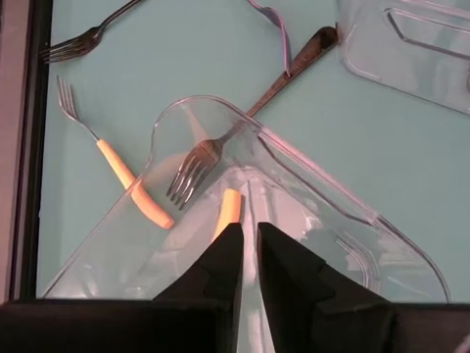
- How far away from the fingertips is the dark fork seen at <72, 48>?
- Approx. 33.9 cm.
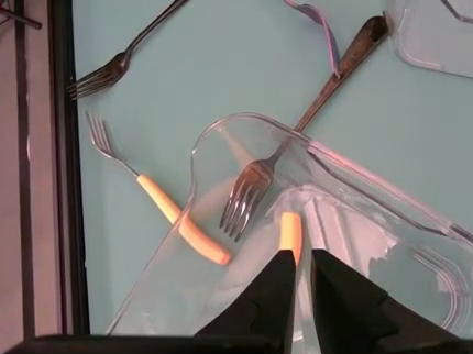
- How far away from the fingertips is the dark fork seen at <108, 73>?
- Approx. 33.7 cm.
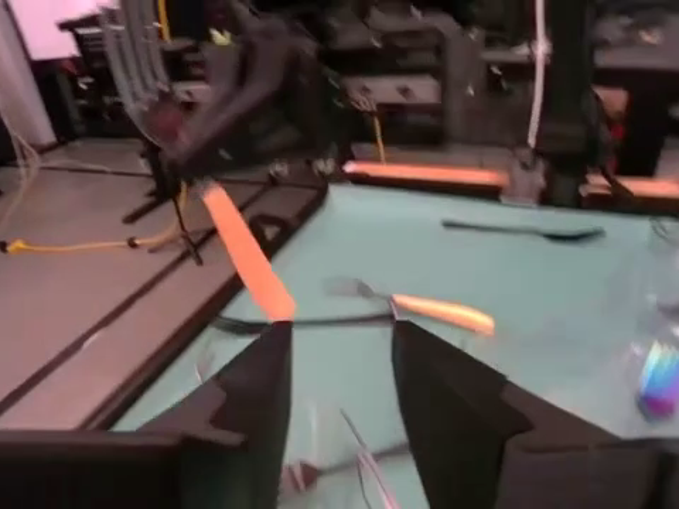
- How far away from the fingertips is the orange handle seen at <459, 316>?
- Approx. 41.1 cm.
